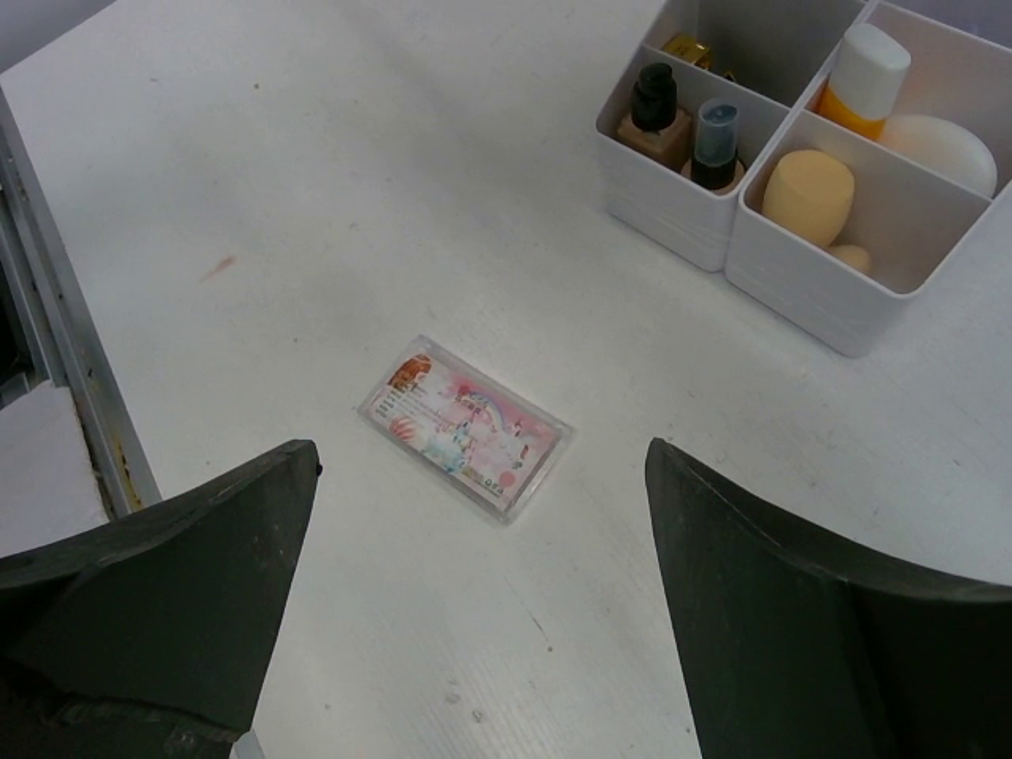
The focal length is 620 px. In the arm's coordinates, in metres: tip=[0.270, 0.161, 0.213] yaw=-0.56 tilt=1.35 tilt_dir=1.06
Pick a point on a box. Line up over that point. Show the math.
Box: pixel (914, 220)
Where the gripper would land: (564, 583)
Offset right in the image: about 0.179 m
Offset up in the image: about 0.151 m
Image right, in the arm's axes = (cos(yaw), sin(yaw)) = (cos(-0.56), sin(-0.56)) = (0.847, -0.531)
Image up, in the arm's axes = (-sin(yaw), cos(yaw)) = (0.531, 0.847)
Move = offset right * image right + offset up * image up = 0.179 * (0.847, -0.531) + 0.151 * (0.531, 0.847) = (0.232, 0.033) m
New position = tip + move = (0.270, 0.161) + (0.232, 0.033) = (0.502, 0.194) m
Distance to move = sqrt(0.232^2 + 0.033^2) = 0.234 m
Lined up already (within 0.02 m)? 0.234 >= 0.02, so no
